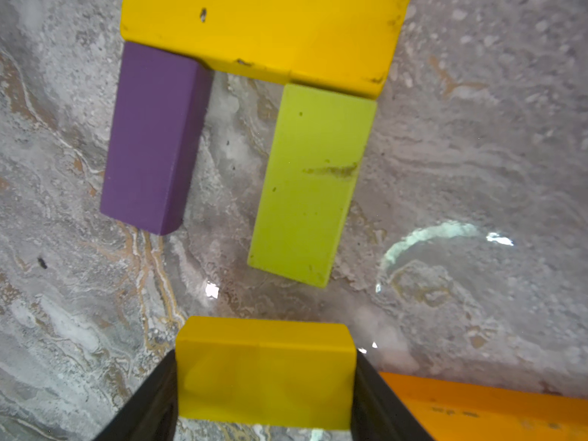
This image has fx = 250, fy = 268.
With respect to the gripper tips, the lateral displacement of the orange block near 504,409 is 0.088 meters right.
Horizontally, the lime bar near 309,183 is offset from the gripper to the right.
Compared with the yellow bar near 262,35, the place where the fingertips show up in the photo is lower.
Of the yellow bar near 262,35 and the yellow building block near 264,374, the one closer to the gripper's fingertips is the yellow building block.
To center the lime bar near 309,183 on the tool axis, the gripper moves 0.016 meters right and 0.061 meters up.
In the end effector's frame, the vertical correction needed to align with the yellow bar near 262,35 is 0.101 meters up.
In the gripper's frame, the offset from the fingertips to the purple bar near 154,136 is 0.039 meters left, 0.073 meters up and 0.032 meters forward.
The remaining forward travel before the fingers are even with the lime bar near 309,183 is 0.019 meters.
